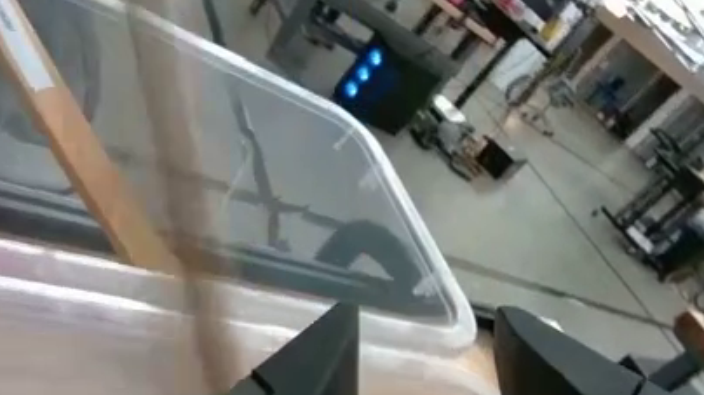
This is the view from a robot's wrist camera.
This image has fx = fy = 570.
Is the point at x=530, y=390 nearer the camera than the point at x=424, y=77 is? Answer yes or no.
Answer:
yes
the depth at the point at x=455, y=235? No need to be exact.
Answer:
3.0 m
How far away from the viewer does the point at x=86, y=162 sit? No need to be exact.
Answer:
0.3 m
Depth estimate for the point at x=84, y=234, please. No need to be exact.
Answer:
0.4 m
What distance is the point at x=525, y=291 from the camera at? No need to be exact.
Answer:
3.0 m
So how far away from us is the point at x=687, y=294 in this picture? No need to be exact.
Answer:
5.1 m
